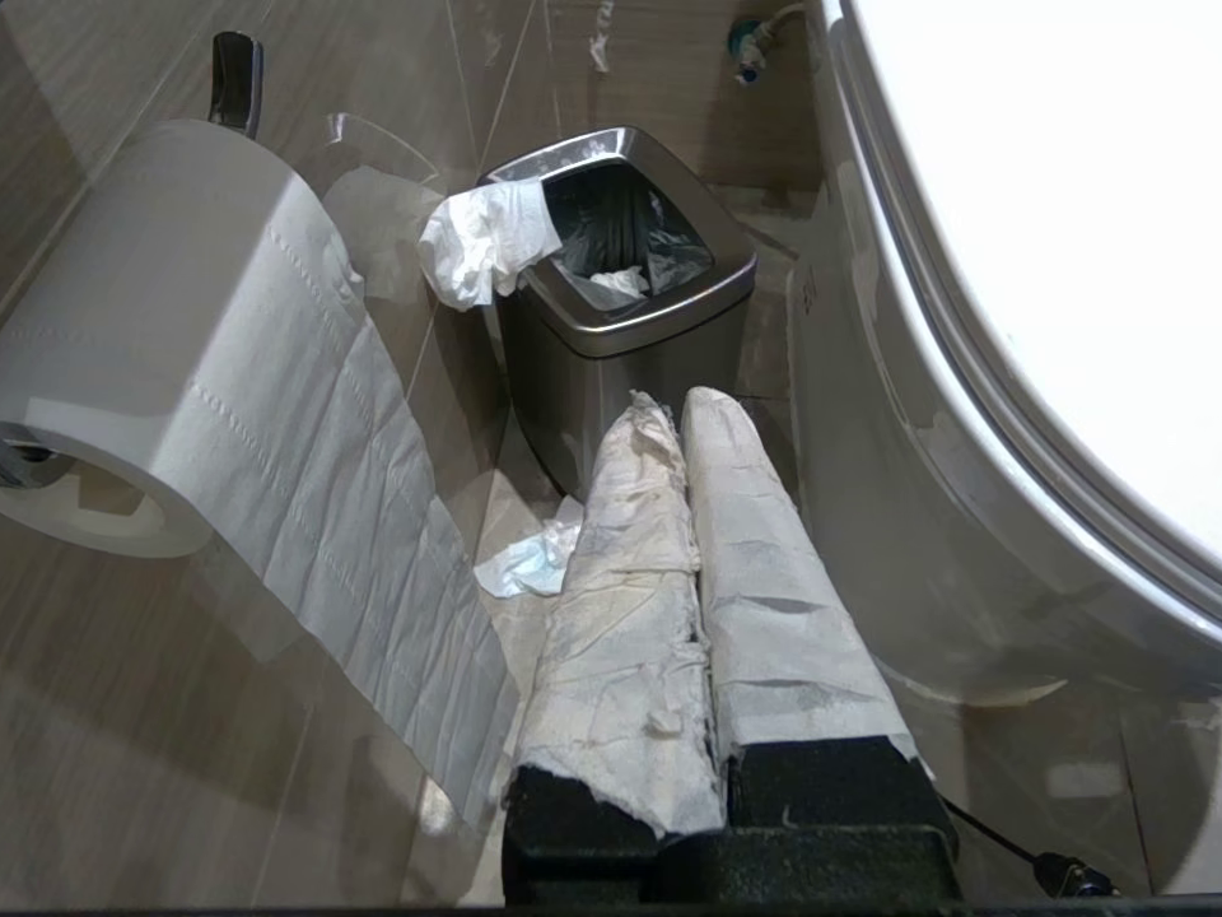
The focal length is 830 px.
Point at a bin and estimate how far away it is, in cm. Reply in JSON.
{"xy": [600, 341], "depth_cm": 60.4}
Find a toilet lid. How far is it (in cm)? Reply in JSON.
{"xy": [1142, 176], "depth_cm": 43.2}
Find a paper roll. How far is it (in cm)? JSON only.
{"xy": [186, 361], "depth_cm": 18.5}
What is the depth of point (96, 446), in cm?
16.6
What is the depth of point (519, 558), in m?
0.78
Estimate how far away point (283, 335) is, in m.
0.21
